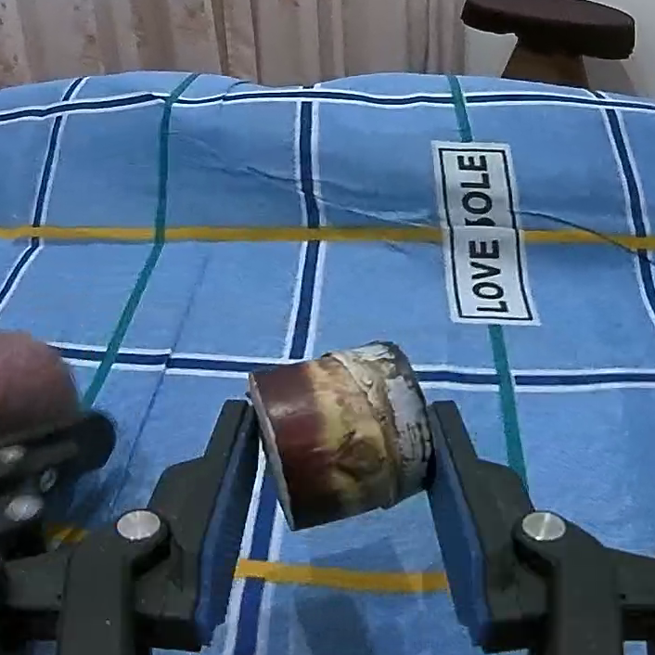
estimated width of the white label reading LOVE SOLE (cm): 3.6
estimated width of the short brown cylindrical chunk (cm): 3.1
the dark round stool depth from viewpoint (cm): 160.6
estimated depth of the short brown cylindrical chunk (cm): 9.9
